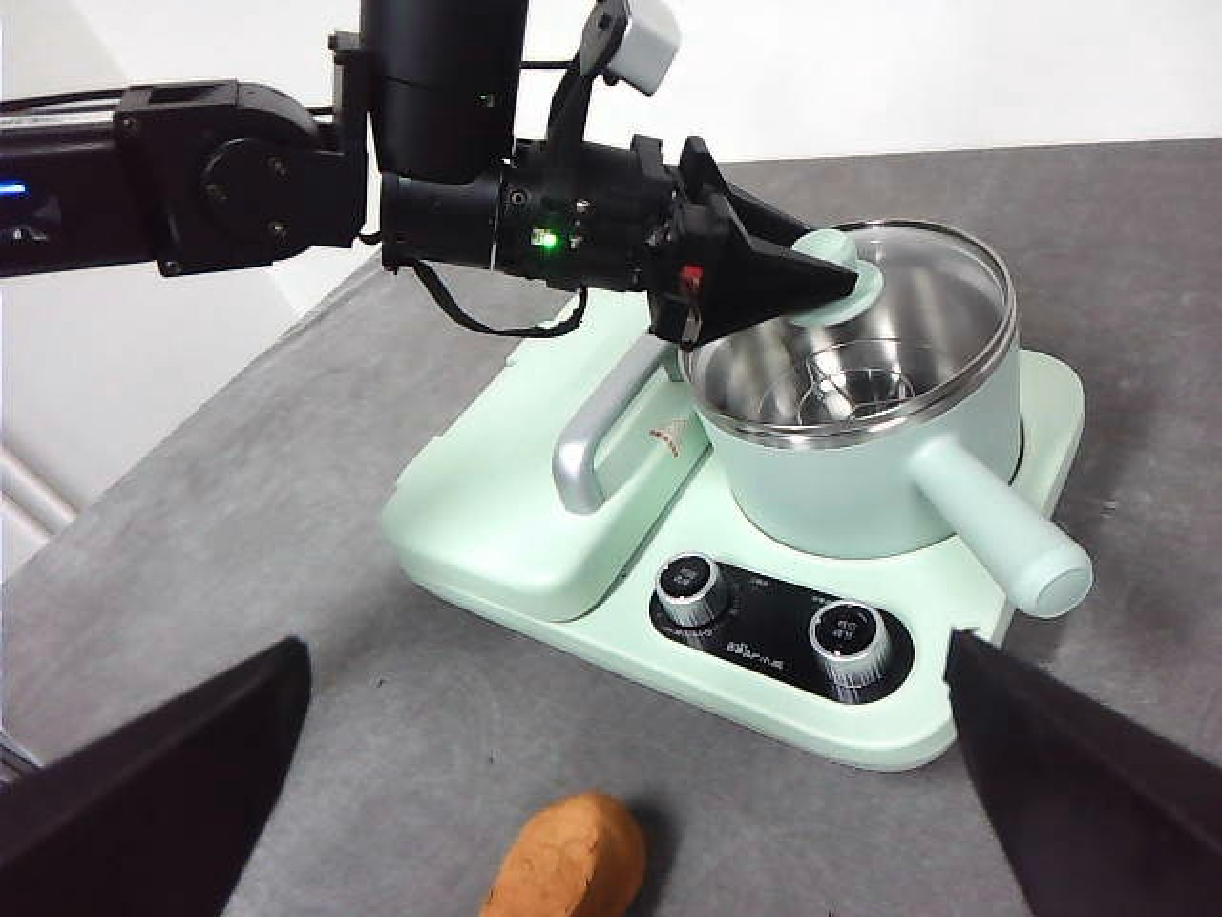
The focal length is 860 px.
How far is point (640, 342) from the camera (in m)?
0.50
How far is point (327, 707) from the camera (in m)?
0.55
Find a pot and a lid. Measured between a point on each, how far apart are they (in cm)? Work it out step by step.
Pot: at (863, 425), depth ~ 36.4 cm
Lid: at (875, 362), depth ~ 43.0 cm
Gap in the image plane ~ 4.2 cm
Depth gap = 43.0 - 36.4 = 6.6 cm
Straight-line distance = sqrt(gap in the image plane**2 + depth gap**2) = sqrt(4.2**2 + 6.6**2) = 7.8 cm
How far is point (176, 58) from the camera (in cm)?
124.4
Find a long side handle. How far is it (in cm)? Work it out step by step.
Location: (1041, 568)
Edge pixels: (921, 449), (1076, 605)
Size in the image = sqrt((1076 - 921)**2 + (605 - 449)**2) = 220 px
Physical size ~ 8.6 cm
Depth = focal length * physical size / size in the image = 860 * 8.6 / 220 = 33.6 cm
